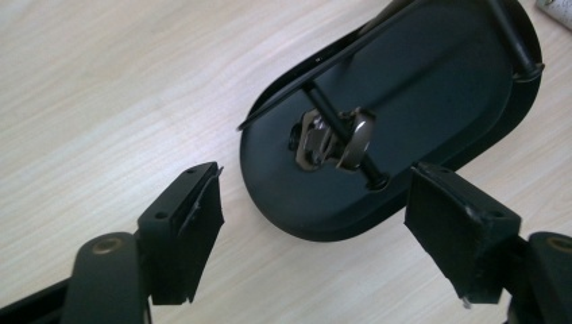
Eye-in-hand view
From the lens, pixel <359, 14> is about 27.2 cm away.
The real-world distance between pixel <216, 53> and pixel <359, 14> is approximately 13.7 cm.
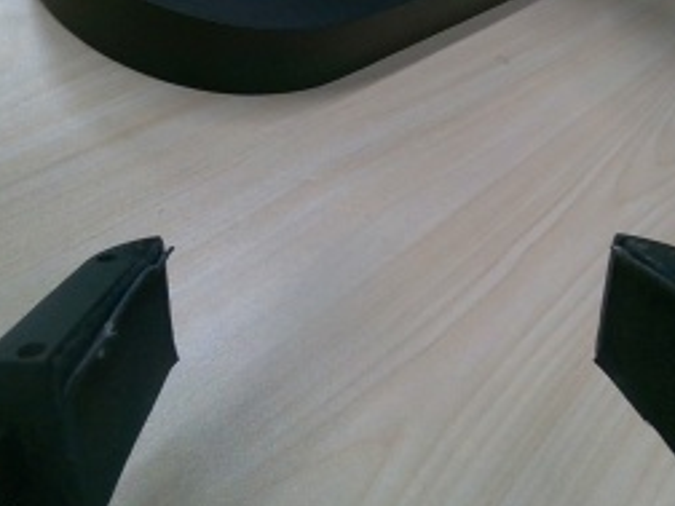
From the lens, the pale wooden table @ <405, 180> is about 20.5 cm away.
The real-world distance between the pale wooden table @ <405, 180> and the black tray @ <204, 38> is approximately 8.2 cm.
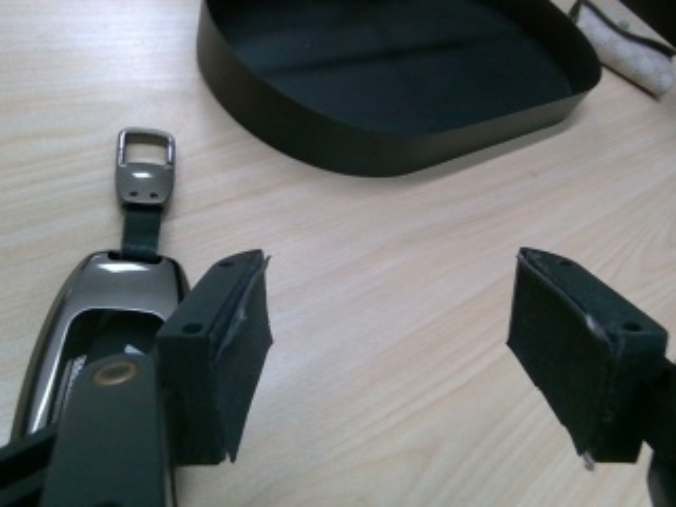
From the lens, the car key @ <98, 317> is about 12.9 cm away.
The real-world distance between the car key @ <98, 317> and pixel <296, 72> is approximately 16.9 cm.
